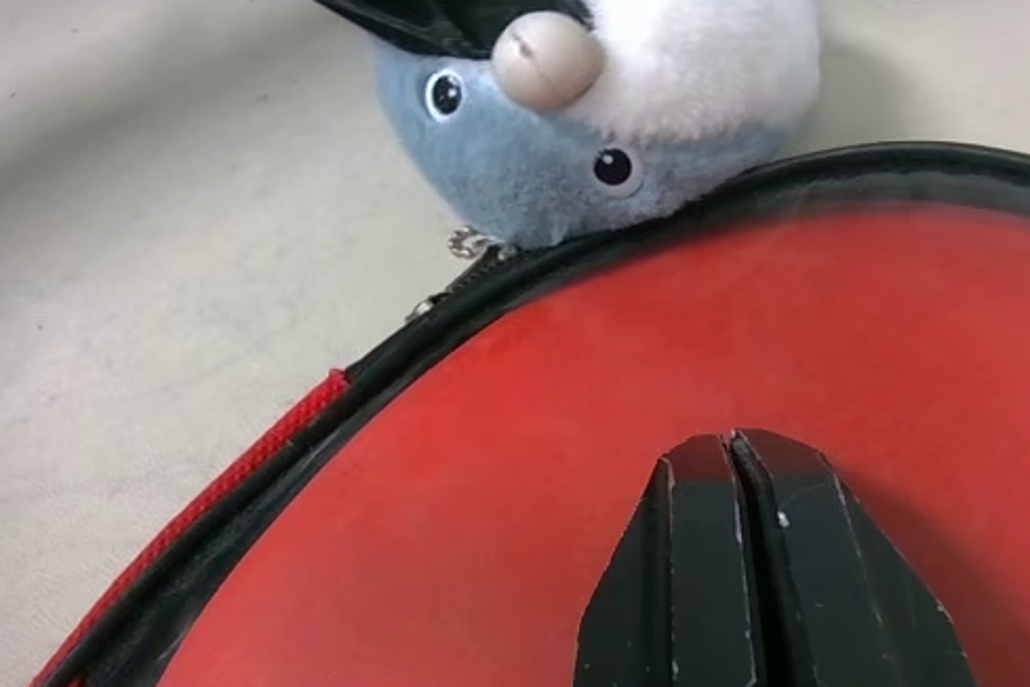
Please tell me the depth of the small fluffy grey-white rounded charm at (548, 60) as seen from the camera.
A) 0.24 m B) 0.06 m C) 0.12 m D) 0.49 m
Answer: C) 0.12 m
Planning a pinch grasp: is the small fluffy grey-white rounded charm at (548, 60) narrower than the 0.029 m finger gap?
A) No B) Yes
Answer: B) Yes
